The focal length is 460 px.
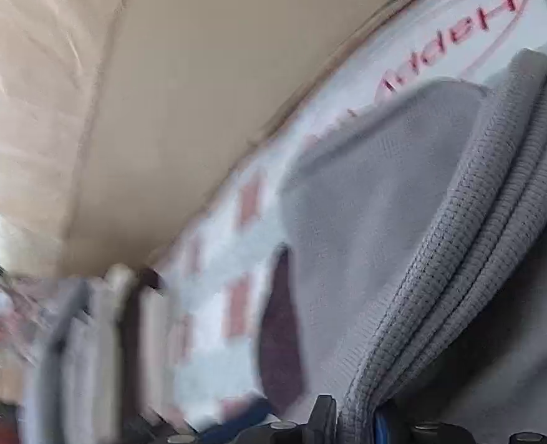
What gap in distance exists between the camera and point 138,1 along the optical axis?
0.41 m

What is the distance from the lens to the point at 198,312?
0.62 meters

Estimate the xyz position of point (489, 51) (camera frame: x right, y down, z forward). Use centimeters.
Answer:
(13.8, -12.0, 27.3)

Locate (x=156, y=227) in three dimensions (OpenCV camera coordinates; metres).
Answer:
(-0.210, 0.006, 0.818)

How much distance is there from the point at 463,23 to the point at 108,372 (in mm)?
621

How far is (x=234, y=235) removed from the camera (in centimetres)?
57.1

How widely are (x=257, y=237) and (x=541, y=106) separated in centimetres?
39.2

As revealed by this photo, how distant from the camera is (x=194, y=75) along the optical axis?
504 mm

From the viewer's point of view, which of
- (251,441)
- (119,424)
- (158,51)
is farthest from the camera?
(119,424)

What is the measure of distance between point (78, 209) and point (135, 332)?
249mm

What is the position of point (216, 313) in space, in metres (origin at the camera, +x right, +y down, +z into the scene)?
(-0.071, 0.109, 0.553)

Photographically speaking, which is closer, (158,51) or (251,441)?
(251,441)

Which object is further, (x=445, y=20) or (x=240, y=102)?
(x=240, y=102)

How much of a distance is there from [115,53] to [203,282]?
1.061ft

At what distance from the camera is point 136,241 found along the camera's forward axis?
870 millimetres

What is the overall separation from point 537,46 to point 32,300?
0.99 meters

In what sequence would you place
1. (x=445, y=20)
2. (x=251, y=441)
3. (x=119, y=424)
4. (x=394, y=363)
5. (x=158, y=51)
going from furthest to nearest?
(x=119, y=424)
(x=158, y=51)
(x=445, y=20)
(x=394, y=363)
(x=251, y=441)

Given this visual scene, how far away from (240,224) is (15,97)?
34.9 centimetres

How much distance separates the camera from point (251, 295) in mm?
476

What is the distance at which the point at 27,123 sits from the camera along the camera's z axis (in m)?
0.57

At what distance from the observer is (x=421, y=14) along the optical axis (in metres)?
0.36

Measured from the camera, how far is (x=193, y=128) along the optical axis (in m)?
0.58
